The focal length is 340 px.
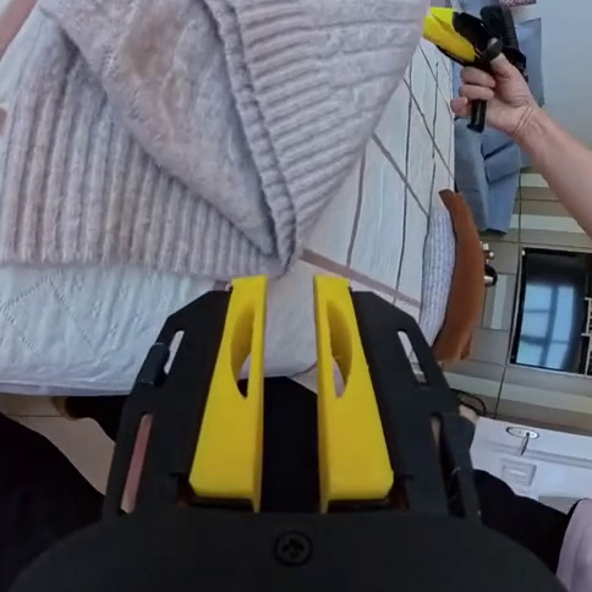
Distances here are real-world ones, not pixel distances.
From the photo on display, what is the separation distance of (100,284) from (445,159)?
31.90 inches

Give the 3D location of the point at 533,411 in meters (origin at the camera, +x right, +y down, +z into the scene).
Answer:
(2.267, 1.102, 2.722)

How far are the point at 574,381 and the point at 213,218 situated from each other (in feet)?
12.10

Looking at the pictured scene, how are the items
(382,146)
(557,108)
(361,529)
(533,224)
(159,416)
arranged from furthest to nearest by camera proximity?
(533,224), (557,108), (382,146), (159,416), (361,529)

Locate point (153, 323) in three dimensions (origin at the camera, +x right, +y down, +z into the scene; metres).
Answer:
(-0.079, 0.016, 0.180)

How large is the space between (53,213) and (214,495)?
13.0 centimetres

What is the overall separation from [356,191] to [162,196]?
0.782 feet

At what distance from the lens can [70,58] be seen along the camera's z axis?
109 millimetres

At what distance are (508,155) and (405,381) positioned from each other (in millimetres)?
3169

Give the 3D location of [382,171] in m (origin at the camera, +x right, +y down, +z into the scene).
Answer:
(0.110, -0.155, 0.409)

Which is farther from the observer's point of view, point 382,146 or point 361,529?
point 382,146

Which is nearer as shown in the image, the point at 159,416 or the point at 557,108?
the point at 159,416

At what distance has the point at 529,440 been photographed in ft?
4.99

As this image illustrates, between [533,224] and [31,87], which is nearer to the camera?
[31,87]

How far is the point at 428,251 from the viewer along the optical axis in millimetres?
600

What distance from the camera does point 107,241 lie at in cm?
14.6

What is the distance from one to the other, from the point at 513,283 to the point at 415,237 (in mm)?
3096

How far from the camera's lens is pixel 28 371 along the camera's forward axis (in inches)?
5.42

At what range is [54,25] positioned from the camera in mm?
97

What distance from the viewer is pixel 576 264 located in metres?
2.77

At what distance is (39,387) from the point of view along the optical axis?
0.16 meters

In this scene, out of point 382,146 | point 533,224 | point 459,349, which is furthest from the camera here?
point 533,224

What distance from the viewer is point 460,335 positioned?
58.0cm
